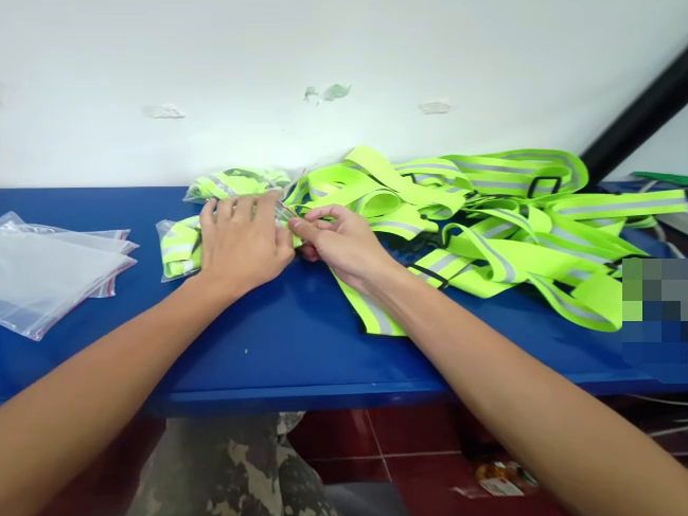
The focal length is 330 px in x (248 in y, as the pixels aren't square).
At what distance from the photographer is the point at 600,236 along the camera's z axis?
0.486 m

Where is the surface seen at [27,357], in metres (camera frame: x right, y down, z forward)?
(-0.270, 0.119, 0.234)

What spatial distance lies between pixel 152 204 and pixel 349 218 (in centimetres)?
33.0

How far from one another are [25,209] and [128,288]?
1.119 feet

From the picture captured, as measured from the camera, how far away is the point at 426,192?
0.494 metres

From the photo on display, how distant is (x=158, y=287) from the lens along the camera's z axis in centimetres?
31.3

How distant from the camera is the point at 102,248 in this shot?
1.025ft

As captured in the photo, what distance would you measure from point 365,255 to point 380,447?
932 mm

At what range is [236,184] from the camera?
42.4cm

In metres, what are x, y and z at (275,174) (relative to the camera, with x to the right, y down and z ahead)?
(-0.094, -0.158, 0.459)

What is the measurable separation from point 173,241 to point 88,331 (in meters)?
0.140

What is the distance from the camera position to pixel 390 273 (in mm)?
301

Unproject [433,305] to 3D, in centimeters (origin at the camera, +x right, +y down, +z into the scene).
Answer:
(6.5, 4.8, 29.4)

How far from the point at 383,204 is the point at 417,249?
0.093 meters

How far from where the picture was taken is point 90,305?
0.273 metres

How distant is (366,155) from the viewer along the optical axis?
0.496m

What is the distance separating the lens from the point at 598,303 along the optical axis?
38.1 centimetres
